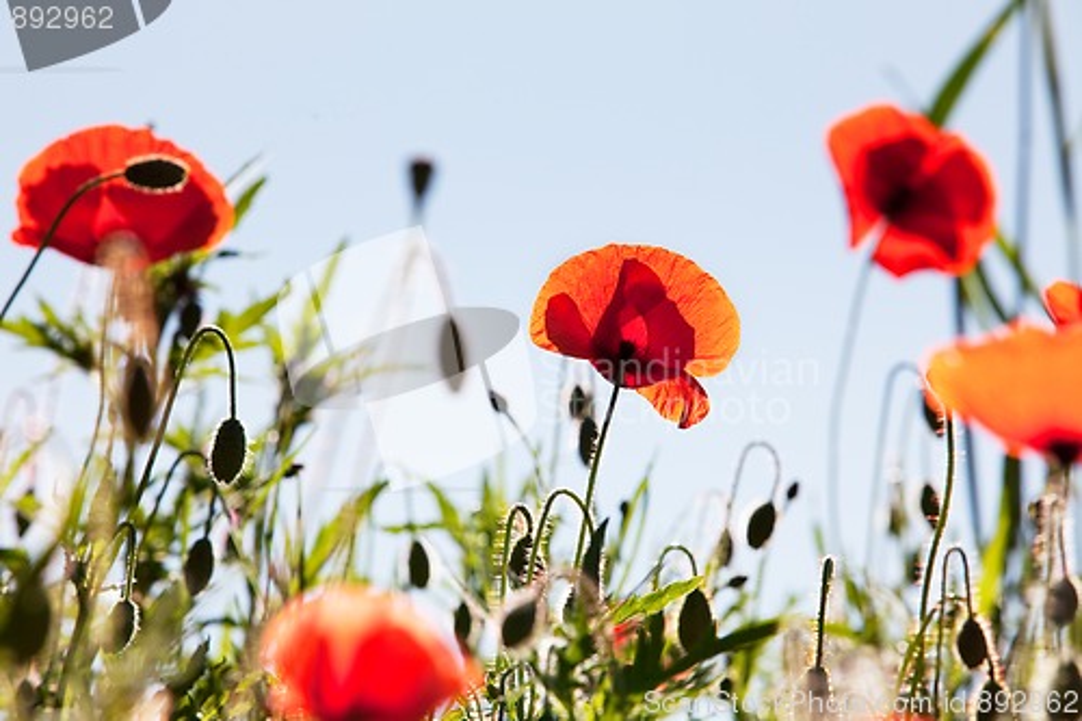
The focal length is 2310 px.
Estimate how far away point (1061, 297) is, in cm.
64.0
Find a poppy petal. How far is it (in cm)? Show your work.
Position in the image: (678, 399)
Edges: (637, 388), (708, 410)
Apparent span = √((708 − 637)² + (410 − 388)²) = 74 px
Real span ≈ 2.4 cm
Distance = focal length × real span ÷ apparent span = 2310 × 2.4 ÷ 74 = 74.9 cm
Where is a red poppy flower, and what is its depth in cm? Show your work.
Position in the image: (117, 198)
Edges: (20, 187), (232, 211)
Apparent span = √((232 − 20)² + (211 − 187)²) = 213 px
Real span ≈ 7.1 cm
Distance = focal length × real span ÷ apparent span = 2310 × 7.1 ÷ 213 = 77.0 cm
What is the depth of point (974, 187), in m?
0.671
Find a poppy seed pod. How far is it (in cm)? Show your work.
Position in the image: (139, 397)
Edges: (139, 356), (139, 440)
Apparent span = 440 − 356 = 84 px
Real span ≈ 2.5 cm
Distance = focal length × real span ÷ apparent span = 2310 × 2.5 ÷ 84 = 68.8 cm
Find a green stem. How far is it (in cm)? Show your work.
Position in the image: (594, 475)
Edges: (576, 566), (617, 379)
Apparent span = √((617 − 576)² + (566 − 379)²) = 191 px
Real span ≈ 5.5 cm
Distance = focal length × real span ÷ apparent span = 2310 × 5.5 ÷ 191 = 66.5 cm
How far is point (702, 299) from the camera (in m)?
0.724
